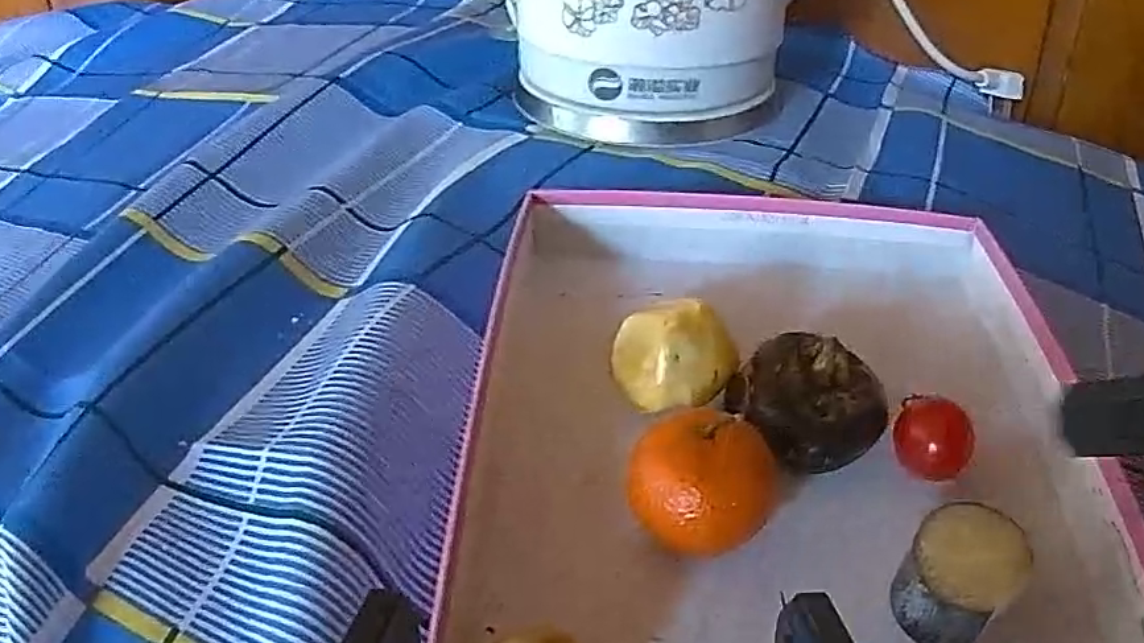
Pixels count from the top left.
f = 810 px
Q1. From the camera's view, which side of the small red tomato at (933, 435) should I push, right or left, to slide it toward the orange at (699, 483)?
A1. Right.

Q2. Would pulling the dark round fruit at (801, 387) to the right bring it closer to the centre of the photo?
A2. No.

Q3. A crop window starts centred on the image; to move it farther from the small red tomato at (933, 435), should it slide left or right?
A3. Left.

Q4. To look directly at the dark round fruit at (801, 387), should a person facing the camera head-on turn left or right?
A4. Left.

Q5. In image coordinates where y increases downward, which object has the smaller y value: the yellow peeled fruit at (669, 358) or the orange at (699, 483)?
A5. The yellow peeled fruit.

